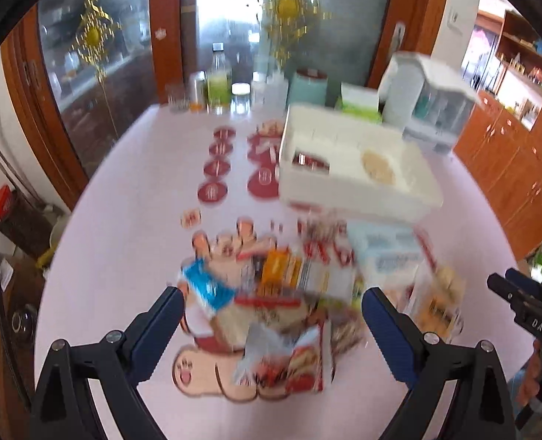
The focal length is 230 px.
depth reading for the point at (264, 356) (millimetres) ... 224
the point at (99, 126) camera range (millimetres) ... 1165
the point at (338, 259)/the point at (195, 124) farther from lens ... point at (195, 124)
farther item, the point at (370, 250) vs the point at (259, 378) ... point at (370, 250)
